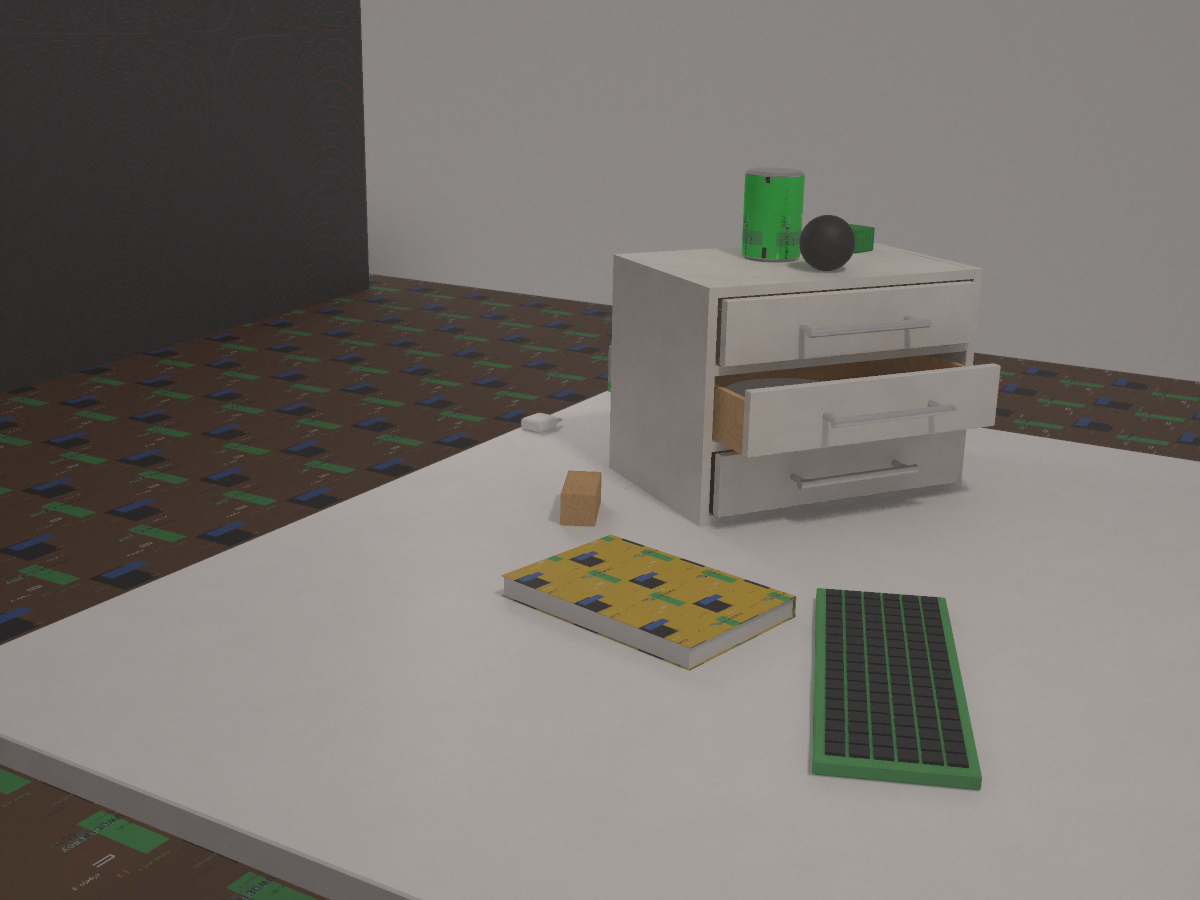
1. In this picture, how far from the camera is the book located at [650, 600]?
I'd say 1.37 m.
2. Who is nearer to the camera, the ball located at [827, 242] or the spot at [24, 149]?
I'd say the ball located at [827, 242].
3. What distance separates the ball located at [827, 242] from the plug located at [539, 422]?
Approximately 0.54 m.
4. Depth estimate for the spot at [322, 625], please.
It's about 1.36 m away.
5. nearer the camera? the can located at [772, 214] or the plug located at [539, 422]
The nearer one is the can.
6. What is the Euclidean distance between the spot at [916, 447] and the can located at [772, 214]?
approx 0.34 m
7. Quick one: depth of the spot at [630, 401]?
It's about 1.78 m away.
